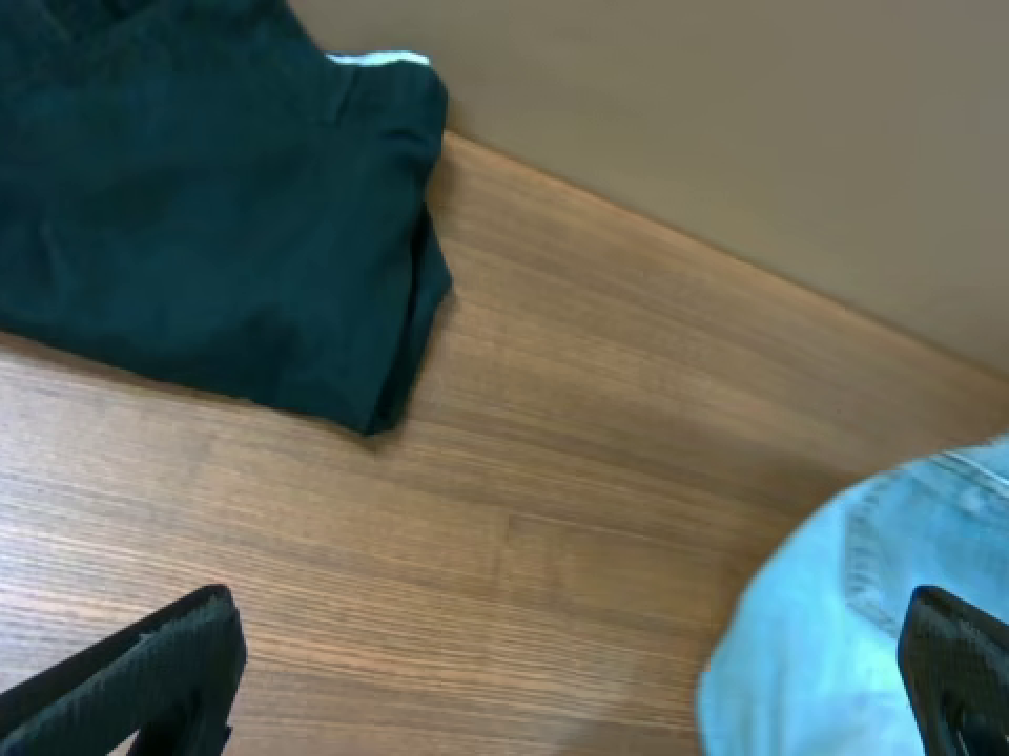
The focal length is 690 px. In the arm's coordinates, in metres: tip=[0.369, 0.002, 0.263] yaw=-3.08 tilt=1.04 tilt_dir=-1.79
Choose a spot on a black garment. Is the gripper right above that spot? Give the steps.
Black garment: at (167, 171)
Spot straight below the gripper: (314, 722)
Offset right in the picture ≈ -0.128 m
Offset up in the picture ≈ 0.249 m
Picture right, in the arm's axes = (cos(yaw), sin(yaw)) = (cos(-3.08), sin(-3.08)) = (-0.998, -0.062)
Picture up, in the arm's axes = (-sin(yaw), cos(yaw)) = (0.062, -0.998)
Move = offset right × picture right + offset up × picture up = -0.128 × (-0.998, -0.062) + 0.249 × (0.062, -0.998) = (0.143, -0.241) m
Goal = tip + move = (0.369, 0.002) + (0.143, -0.241) = (0.512, -0.239) m
Length of the move = √(0.143² + (-0.241)²) = 0.280 m
Lined up (within 0.02 m)? 0.280 ≥ 0.02, so no
